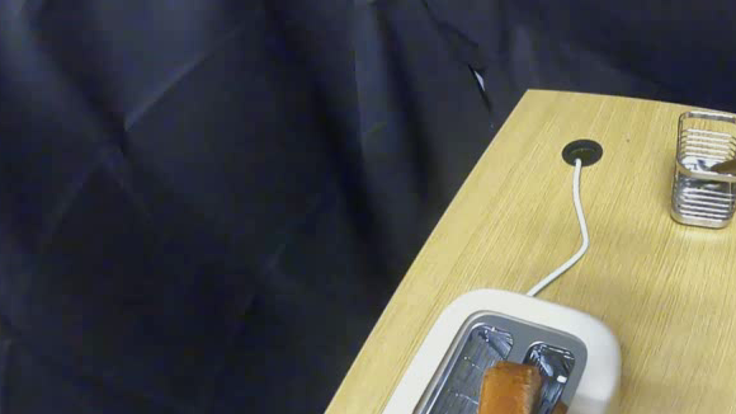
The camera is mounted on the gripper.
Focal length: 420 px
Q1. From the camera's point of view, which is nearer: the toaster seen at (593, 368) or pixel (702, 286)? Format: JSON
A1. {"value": "toaster seen at (593, 368)"}

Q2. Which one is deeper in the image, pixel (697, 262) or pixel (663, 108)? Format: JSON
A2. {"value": "pixel (663, 108)"}

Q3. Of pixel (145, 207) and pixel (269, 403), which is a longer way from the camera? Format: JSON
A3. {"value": "pixel (269, 403)"}

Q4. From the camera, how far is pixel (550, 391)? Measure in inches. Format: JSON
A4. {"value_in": 7.2}

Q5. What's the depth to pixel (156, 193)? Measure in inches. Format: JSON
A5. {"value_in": 25.4}

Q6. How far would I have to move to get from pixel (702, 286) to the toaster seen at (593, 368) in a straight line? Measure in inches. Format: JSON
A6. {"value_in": 9.6}

